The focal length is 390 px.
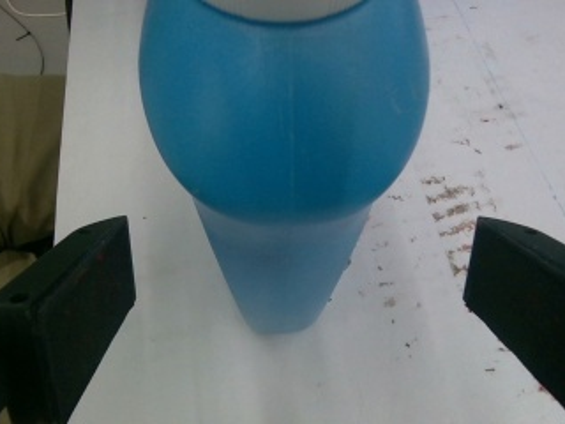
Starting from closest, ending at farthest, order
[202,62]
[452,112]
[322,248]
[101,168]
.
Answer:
1. [202,62]
2. [322,248]
3. [101,168]
4. [452,112]

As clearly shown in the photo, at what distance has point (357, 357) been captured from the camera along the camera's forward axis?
196 millimetres

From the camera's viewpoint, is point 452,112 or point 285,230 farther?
point 452,112

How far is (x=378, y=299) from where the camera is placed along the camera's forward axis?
20.8 centimetres

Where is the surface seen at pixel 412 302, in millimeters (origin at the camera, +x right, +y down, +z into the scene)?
(69, 48, 208)

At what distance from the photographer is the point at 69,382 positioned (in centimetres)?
6.7

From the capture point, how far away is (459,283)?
0.213m

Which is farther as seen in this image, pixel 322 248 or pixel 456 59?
pixel 456 59

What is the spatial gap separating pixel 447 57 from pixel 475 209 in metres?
0.118

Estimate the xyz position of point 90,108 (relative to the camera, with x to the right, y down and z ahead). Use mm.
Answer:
(-131, -71, 254)

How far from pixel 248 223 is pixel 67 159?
223mm

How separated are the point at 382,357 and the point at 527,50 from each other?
242mm

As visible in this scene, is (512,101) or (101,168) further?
(512,101)

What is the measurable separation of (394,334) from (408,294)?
0.023 meters

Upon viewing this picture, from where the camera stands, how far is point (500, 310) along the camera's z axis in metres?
0.089

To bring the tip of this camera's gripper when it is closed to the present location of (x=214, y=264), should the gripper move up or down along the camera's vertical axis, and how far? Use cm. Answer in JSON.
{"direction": "down", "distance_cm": 2.3}

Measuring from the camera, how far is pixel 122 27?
0.285 m

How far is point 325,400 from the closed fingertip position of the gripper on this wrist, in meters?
0.115

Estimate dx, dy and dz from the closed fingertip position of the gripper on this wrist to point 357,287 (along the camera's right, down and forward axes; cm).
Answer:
(3.8, 3.4, 9.8)

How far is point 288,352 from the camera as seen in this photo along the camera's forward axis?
0.643ft

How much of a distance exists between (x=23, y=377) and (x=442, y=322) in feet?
0.634

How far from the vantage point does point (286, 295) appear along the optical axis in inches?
4.44

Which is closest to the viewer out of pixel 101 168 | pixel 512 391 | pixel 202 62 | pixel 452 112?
pixel 202 62

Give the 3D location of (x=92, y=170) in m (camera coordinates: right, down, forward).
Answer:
(-0.120, -0.026, 0.235)

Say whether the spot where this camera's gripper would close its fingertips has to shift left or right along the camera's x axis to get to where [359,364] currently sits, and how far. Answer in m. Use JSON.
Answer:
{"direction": "right", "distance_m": 0.036}

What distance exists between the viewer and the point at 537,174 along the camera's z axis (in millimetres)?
241

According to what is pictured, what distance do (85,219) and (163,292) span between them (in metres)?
0.067
